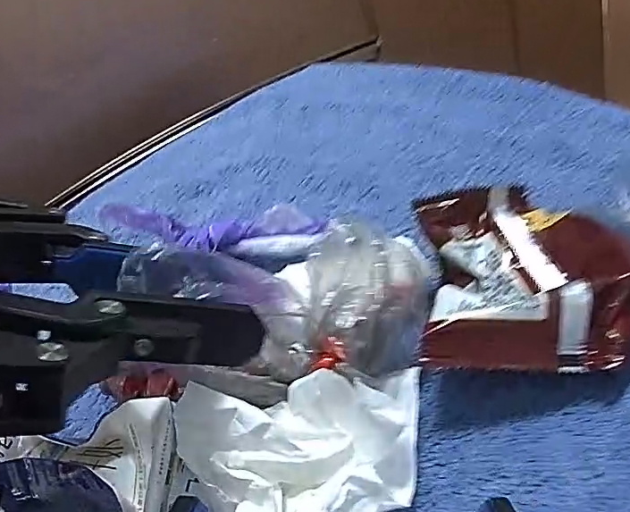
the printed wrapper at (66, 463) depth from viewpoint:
0.171 m
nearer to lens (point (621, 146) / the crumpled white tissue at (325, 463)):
The crumpled white tissue at (325, 463)
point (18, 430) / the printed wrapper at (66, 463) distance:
0.089 m
